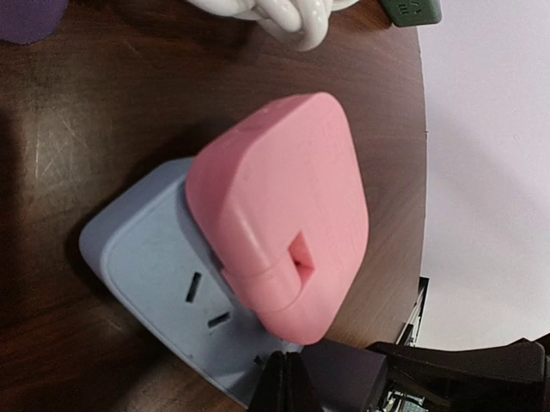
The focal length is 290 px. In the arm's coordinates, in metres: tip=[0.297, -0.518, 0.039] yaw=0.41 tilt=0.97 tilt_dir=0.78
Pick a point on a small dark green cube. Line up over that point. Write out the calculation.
Small dark green cube: at (406, 13)
Going straight down, the gripper lands at: (224, 335)
Offset right in the image ~ 0.205 m
Offset up in the image ~ 0.238 m
Image right, in the arm's axes = (cos(yaw), sin(yaw)) = (cos(0.41), sin(0.41)) = (0.917, 0.399)
Image up, in the arm's axes = (-sin(yaw), cos(yaw)) = (-0.399, 0.917)
Move = offset right * image right + offset up * image up = 0.205 * (0.917, 0.399) + 0.238 * (-0.399, 0.917) = (0.093, 0.300) m
Target = tip + move = (0.297, -0.518) + (0.093, 0.300) = (0.390, -0.218) m
Length of the move = sqrt(0.093**2 + 0.300**2) = 0.314 m
Lined up already (within 0.02 m)? 0.314 >= 0.02, so no
